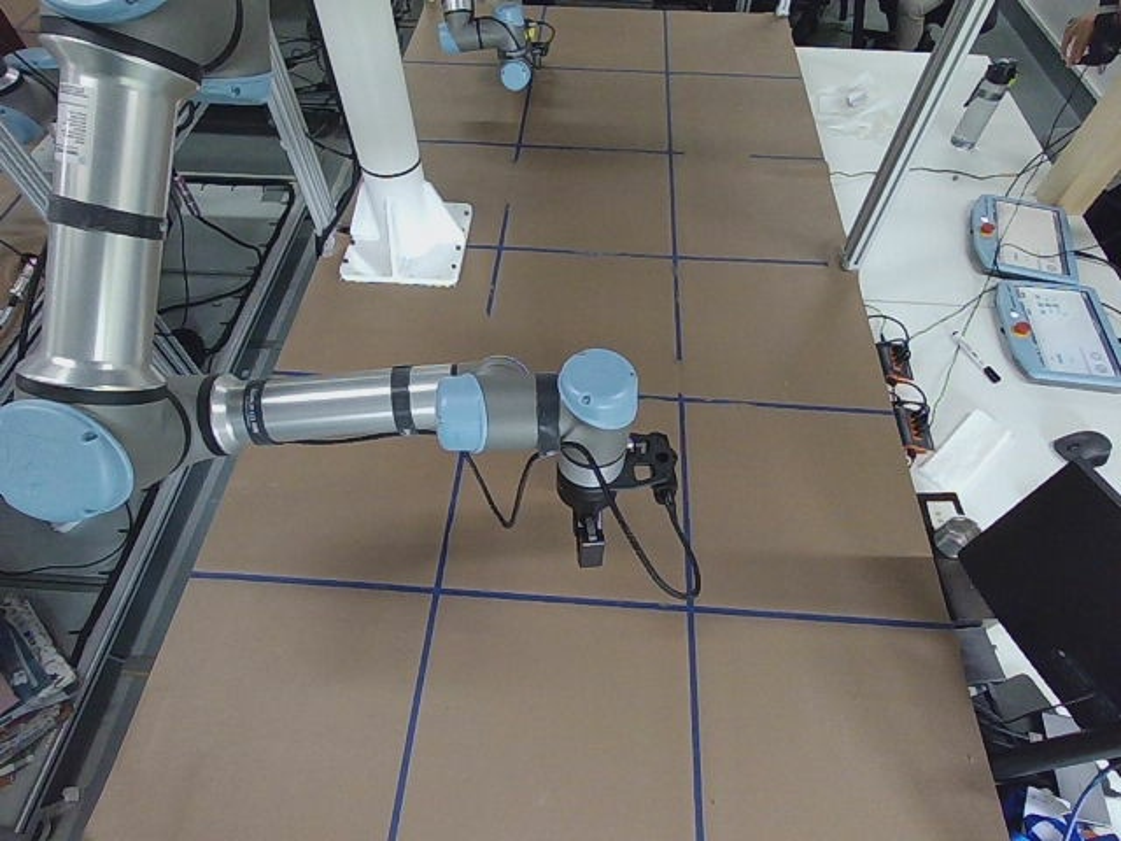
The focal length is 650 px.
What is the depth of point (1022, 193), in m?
1.723
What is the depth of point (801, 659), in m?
0.964
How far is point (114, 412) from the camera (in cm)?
57.6
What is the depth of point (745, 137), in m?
1.738
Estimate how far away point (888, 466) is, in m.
1.153
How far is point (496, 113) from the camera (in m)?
1.797
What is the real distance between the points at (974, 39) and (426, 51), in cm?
152.5
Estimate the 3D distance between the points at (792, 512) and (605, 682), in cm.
42.9
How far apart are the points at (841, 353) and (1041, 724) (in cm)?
69.4
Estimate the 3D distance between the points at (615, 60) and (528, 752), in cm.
188.6
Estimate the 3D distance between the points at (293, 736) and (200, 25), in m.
0.865
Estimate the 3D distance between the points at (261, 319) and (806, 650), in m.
2.162
